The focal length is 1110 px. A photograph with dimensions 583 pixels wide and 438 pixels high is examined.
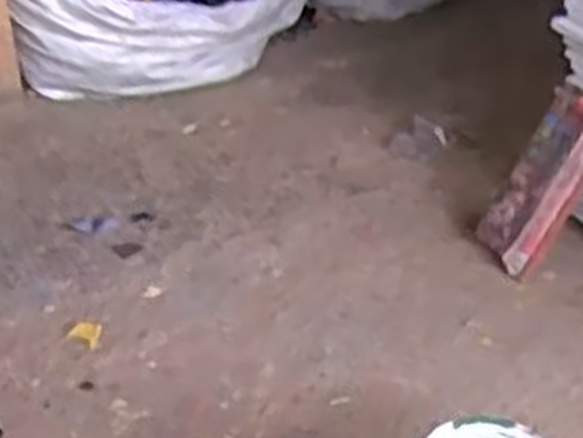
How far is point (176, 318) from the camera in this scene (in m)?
1.244

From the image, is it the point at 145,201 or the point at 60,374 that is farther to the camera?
the point at 145,201

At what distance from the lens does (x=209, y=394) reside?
113.4 cm

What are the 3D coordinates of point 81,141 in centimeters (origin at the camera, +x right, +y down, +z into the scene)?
(-30.3, -11.3, 160.5)

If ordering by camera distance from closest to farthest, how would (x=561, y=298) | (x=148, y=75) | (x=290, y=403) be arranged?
(x=290, y=403) < (x=561, y=298) < (x=148, y=75)

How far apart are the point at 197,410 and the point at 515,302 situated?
1.228 feet

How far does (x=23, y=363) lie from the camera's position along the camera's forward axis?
1193 mm

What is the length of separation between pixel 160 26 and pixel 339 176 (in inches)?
13.88

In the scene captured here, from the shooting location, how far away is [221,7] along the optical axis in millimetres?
1696

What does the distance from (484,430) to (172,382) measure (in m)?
0.376

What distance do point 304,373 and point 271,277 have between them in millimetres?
181

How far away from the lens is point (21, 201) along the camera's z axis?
4.806ft

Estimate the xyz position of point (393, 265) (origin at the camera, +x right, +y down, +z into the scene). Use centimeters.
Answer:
(11.9, 5.5, 130.7)

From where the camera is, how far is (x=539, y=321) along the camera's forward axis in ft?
3.955

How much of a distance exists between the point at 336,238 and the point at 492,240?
19.0cm

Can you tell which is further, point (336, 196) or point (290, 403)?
point (336, 196)

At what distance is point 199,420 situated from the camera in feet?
3.620

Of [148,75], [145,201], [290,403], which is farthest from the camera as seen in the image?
[148,75]

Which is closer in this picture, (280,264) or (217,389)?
(217,389)

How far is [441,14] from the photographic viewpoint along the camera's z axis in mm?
1921

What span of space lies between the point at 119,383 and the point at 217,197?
0.370 metres

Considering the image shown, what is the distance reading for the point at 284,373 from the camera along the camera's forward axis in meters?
1.151

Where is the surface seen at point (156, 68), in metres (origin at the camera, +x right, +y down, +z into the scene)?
(-0.200, -0.222, 1.650)
